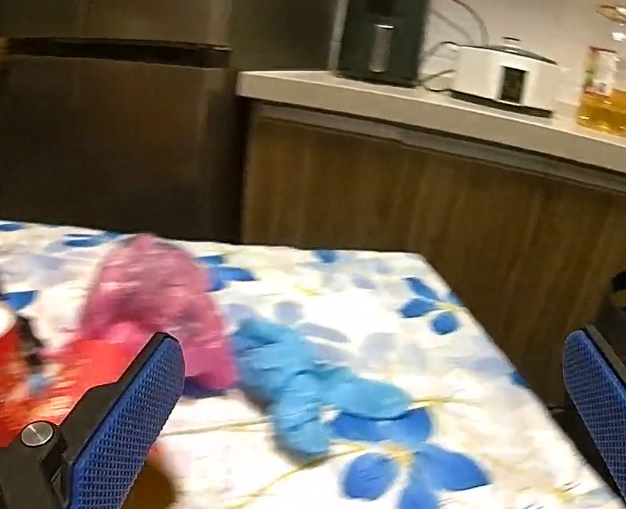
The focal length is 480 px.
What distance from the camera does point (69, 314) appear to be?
34.0cm

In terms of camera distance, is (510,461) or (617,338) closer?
(510,461)

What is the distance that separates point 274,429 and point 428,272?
1.100 feet

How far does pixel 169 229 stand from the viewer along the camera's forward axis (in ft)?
3.170

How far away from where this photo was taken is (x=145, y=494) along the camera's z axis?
207 mm

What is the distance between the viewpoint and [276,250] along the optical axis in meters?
0.551

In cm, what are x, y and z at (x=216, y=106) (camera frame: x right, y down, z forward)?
(-19.2, -28.2, 86.8)

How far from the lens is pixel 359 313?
441 millimetres

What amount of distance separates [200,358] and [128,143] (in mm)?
776

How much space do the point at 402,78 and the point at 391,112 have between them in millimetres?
342

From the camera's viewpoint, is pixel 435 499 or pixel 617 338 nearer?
pixel 435 499

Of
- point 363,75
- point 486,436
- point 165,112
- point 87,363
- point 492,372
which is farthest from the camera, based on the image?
point 363,75

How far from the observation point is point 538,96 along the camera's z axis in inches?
37.94

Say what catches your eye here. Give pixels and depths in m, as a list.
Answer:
- tall fridge (134, 25): 0.818 m
- crumpled pink bag (157, 309): 0.277 m
- blue glove (311, 394): 0.264 m

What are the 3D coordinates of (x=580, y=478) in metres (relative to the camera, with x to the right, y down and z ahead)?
(0.173, 0.158, 0.253)

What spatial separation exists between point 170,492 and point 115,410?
6.47 inches

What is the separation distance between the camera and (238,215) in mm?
1057

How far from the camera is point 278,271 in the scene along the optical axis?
494 mm
